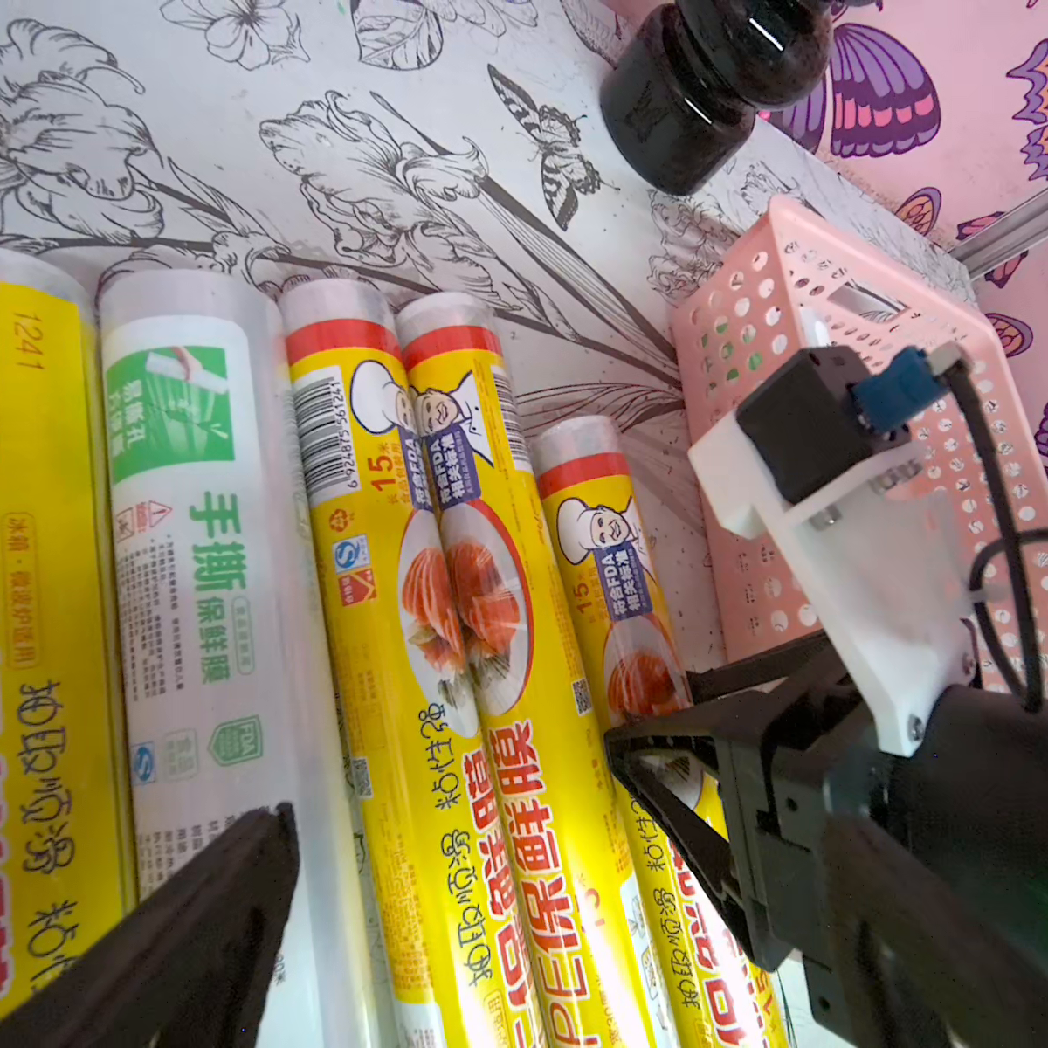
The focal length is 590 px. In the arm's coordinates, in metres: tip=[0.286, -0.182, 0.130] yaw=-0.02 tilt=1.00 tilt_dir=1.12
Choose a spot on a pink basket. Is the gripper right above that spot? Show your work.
Pink basket: at (760, 318)
Going straight down, the gripper lands at: (384, 819)
Gap right in the image ≈ 0.150 m
Gap up in the image ≈ 0.206 m
Image right, in the arm's axes = (cos(yaw), sin(yaw)) = (cos(-0.02), sin(-0.02)) = (1.000, -0.020)
Image up, in the arm's axes = (-sin(yaw), cos(yaw)) = (0.020, 1.000)
Move = gap right · image right + gap up · image up = 0.150 · (1.000, -0.020) + 0.206 · (0.020, 1.000) = (0.154, 0.203) m
Target = tip + move = (0.286, -0.182) + (0.154, 0.203) = (0.440, 0.021) m
Distance to move = √(0.154² + 0.203²) = 0.255 m
Lined up (within 0.02 m)? 0.255 ≥ 0.02, so no
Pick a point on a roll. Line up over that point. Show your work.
Roll: at (224, 630)
Going straight down, the gripper lands at: (384, 819)
Gap right in the image ≈ -0.050 m
Gap up in the image ≈ 0.041 m
Image right, in the arm's axes = (cos(yaw), sin(yaw)) = (cos(-0.02), sin(-0.02)) = (1.000, -0.020)
Image up, in the arm's axes = (-sin(yaw), cos(yaw)) = (0.020, 1.000)
Move = gap right · image right + gap up · image up = -0.050 · (1.000, -0.020) + 0.041 · (0.020, 1.000) = (-0.049, 0.042) m
Target = tip + move = (0.286, -0.182) + (-0.049, 0.042) = (0.237, -0.140) m
Distance to move = √((-0.049)² + 0.042²) = 0.065 m
Lined up before the move (within 0.02 m)? 0.065 ≥ 0.02, so no
